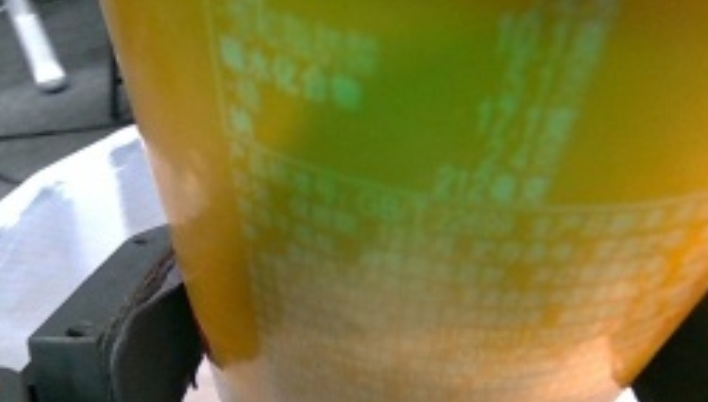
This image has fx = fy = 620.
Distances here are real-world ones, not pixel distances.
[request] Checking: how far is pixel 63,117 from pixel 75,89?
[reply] 11.8 cm
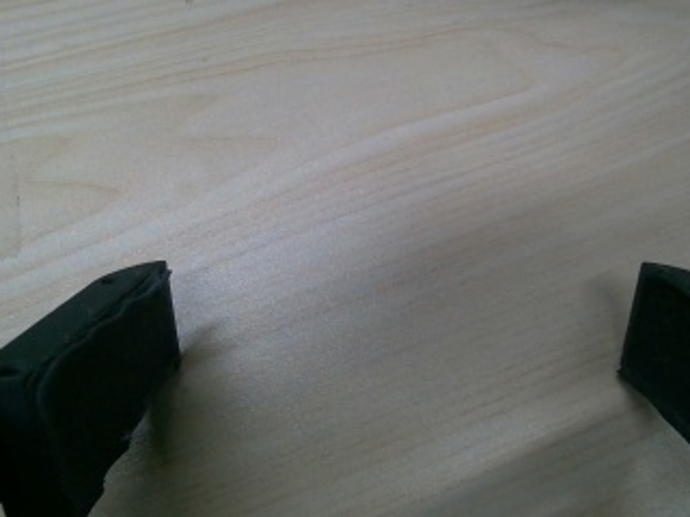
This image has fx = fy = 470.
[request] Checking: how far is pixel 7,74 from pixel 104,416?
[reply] 12.3 cm
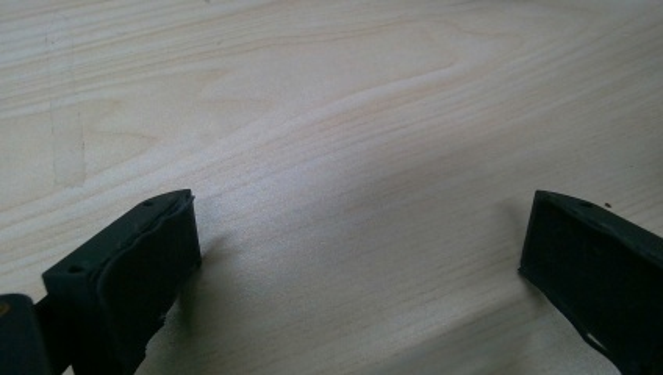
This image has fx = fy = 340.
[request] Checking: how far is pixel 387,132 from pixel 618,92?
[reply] 9.2 cm
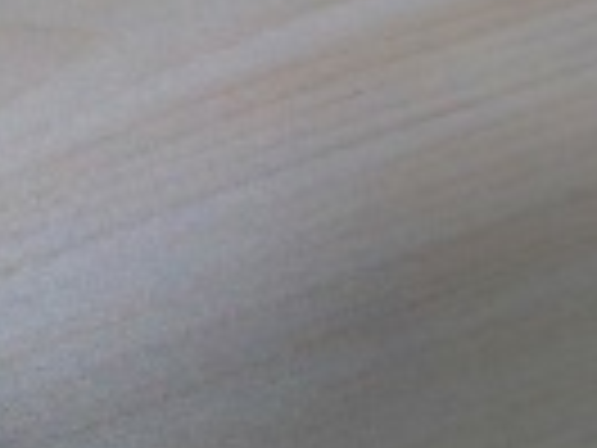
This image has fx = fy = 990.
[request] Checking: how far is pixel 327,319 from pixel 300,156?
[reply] 2.1 cm
